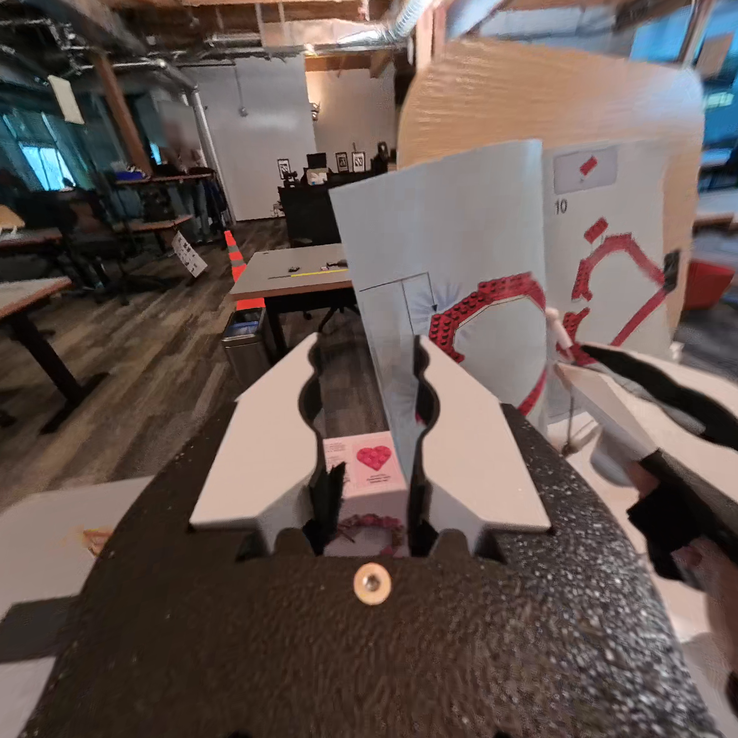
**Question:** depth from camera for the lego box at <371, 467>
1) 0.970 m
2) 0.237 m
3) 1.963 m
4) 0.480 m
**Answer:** 2)

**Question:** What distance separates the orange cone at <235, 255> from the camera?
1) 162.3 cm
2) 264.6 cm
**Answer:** 2)

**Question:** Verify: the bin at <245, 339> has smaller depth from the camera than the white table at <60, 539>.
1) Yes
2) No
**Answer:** 2)

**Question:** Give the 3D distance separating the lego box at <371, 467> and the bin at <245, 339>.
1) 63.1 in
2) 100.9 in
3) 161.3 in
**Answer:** 1)

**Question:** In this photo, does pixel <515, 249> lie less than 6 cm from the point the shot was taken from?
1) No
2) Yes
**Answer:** 1)

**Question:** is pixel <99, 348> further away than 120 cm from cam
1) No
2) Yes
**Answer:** 2)

